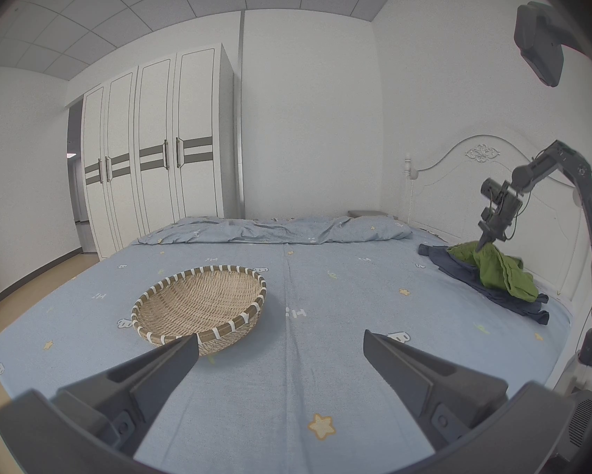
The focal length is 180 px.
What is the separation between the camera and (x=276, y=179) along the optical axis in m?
1.82

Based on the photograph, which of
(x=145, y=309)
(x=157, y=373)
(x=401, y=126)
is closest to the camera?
(x=157, y=373)

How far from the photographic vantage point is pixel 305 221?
1082 mm

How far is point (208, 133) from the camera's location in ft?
3.85

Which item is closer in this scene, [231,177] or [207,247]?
[207,247]

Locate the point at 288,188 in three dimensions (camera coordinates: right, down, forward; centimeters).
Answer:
(-7.4, -50.3, 186.3)

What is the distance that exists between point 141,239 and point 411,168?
2.03 meters

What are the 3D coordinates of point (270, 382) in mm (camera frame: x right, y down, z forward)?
(-36, 221, 226)

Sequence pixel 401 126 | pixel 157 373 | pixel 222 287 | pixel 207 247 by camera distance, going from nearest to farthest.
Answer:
1. pixel 157 373
2. pixel 222 287
3. pixel 207 247
4. pixel 401 126

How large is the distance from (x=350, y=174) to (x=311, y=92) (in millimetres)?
963

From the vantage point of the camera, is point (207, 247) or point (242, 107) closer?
point (207, 247)

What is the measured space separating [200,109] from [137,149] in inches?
24.74

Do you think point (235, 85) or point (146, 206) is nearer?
point (146, 206)

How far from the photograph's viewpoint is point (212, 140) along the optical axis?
119.3 centimetres

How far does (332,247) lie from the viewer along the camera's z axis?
32.75 inches

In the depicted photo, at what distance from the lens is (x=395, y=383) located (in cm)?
6.1

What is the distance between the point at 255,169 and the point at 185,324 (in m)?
1.70

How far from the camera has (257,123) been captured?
1.65 meters

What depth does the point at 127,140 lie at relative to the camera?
3.463 feet

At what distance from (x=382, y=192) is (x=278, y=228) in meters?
1.53

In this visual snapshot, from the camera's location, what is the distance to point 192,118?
111.7 centimetres

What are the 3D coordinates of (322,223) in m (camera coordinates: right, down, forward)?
(0.149, -0.081, 1.036)

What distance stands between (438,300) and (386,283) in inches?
6.55
